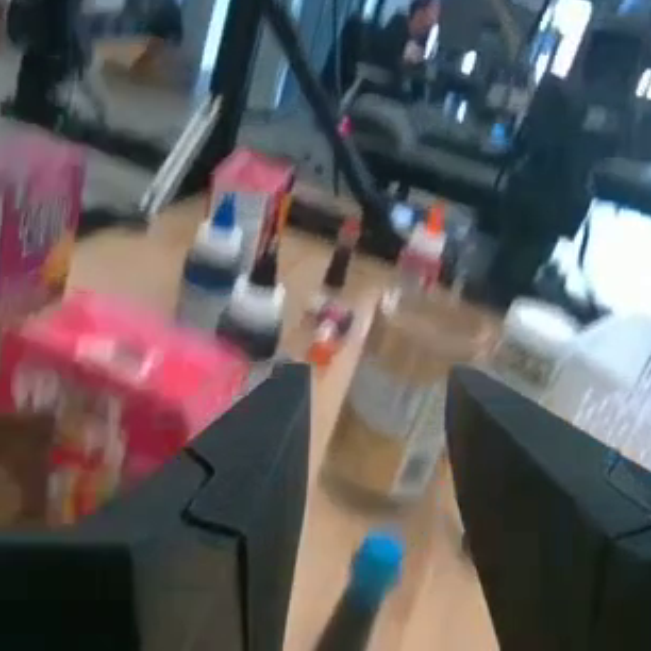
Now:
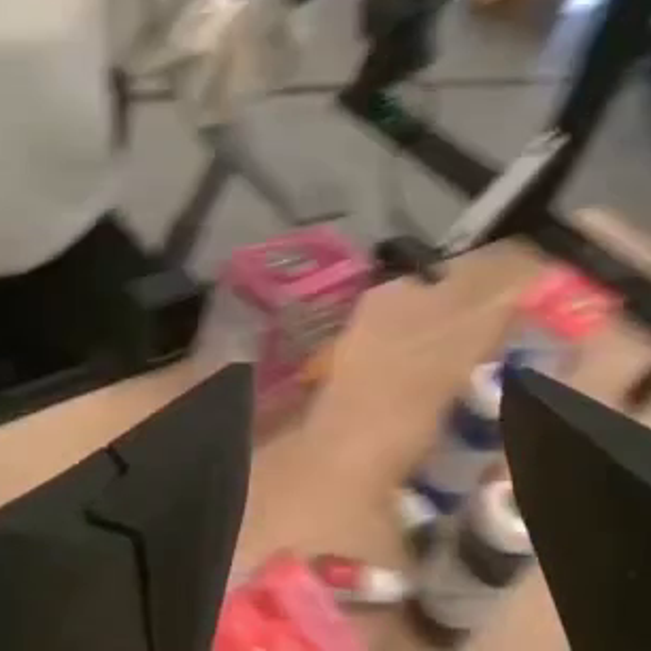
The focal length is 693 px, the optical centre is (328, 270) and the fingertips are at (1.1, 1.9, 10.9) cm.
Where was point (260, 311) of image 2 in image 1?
out of view
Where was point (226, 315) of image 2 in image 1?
out of view
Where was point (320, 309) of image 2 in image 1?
[48, 196]
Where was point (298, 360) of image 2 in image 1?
[39, 250]
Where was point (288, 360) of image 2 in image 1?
[29, 248]
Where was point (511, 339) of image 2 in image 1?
[218, 195]
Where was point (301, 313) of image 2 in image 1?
[32, 193]
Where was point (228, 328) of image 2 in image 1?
out of view
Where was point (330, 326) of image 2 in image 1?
[61, 223]
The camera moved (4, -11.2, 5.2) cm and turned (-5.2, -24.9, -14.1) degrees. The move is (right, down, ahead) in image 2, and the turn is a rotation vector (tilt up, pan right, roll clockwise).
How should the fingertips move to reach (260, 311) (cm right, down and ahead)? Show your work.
Same point in image 1: out of view, so can't triangulate
Estimated depth ≈ 31.8 cm
Right of the camera = (x - centre x) * depth / focal length = (260 - 328) * 31.8 / 693 = -3.1 cm
Down from the camera = (y - centre y) * depth / focal length = (311 - 270) * 31.8 / 693 = 1.9 cm
From the fingertips = (right, down, depth) - fingertips = (-3.1, 1.9, 31.8) - (1.1, 1.9, 10.9) = (-4.2, 0.0, 20.9) cm
Between the fingers? no
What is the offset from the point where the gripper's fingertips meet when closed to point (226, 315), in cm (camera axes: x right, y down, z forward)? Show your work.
Same point in image 1: out of view, so can't triangulate
Estimated depth ≈ 33.5 cm
Right of the camera = (x - centre x) * depth / focal length = (226 - 328) * 33.5 / 693 = -4.9 cm
Down from the camera = (y - centre y) * depth / focal length = (315 - 270) * 33.5 / 693 = 2.2 cm
From the fingertips = (right, down, depth) - fingertips = (-4.9, 2.2, 33.5) - (1.1, 1.9, 10.9) = (-6.0, 0.3, 22.6) cm
Between the fingers? no
